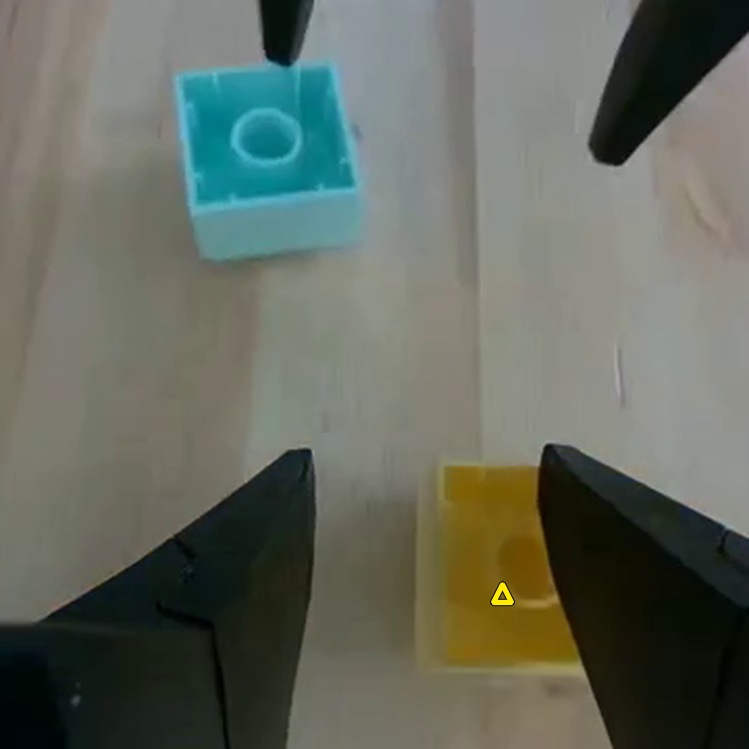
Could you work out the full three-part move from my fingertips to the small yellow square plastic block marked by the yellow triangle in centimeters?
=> Right 1.0 cm, down 1.5 cm and back 0.7 cm.
